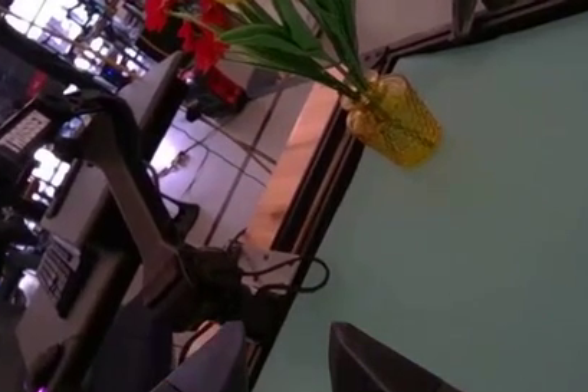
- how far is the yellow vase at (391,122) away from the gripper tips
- Approximately 0.407 metres
